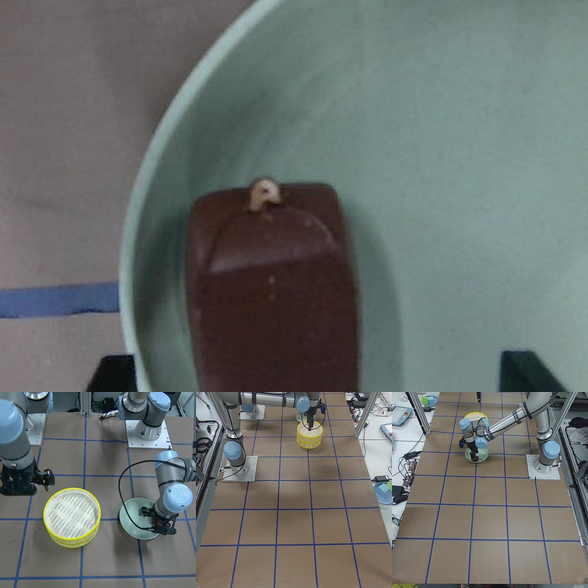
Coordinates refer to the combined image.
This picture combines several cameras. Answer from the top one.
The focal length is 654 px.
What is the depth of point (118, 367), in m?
0.141
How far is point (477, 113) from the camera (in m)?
0.151
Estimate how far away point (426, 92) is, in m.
0.151
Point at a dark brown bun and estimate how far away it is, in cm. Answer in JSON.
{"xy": [274, 329], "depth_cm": 13.0}
